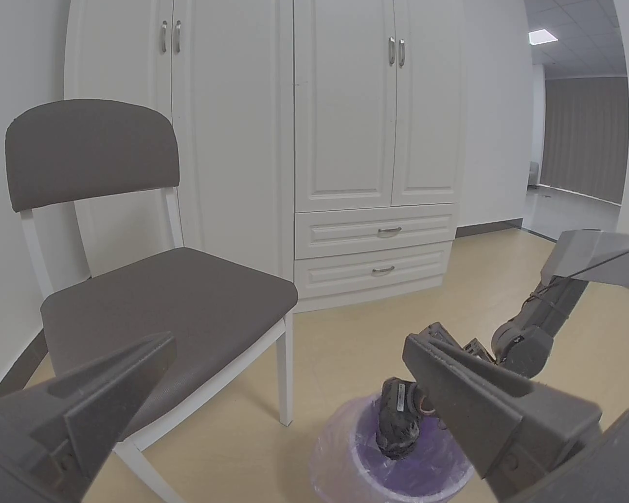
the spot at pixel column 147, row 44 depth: 51.1 centimeters.
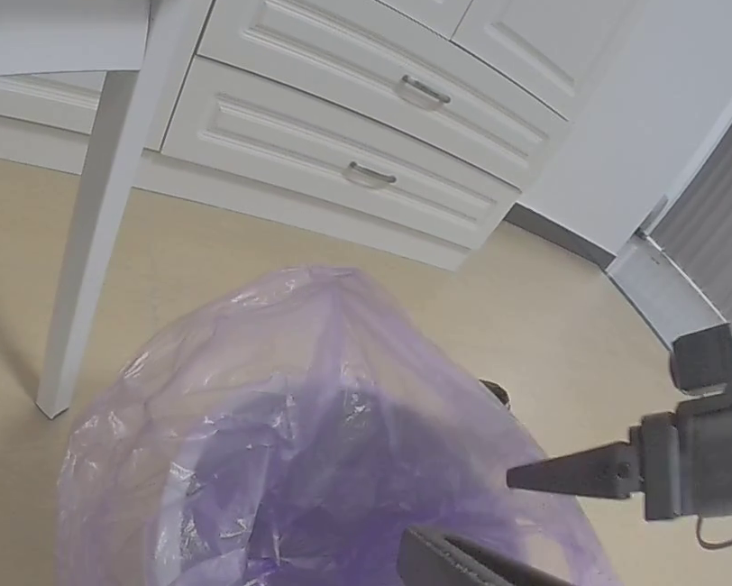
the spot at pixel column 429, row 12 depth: 74.4 centimeters.
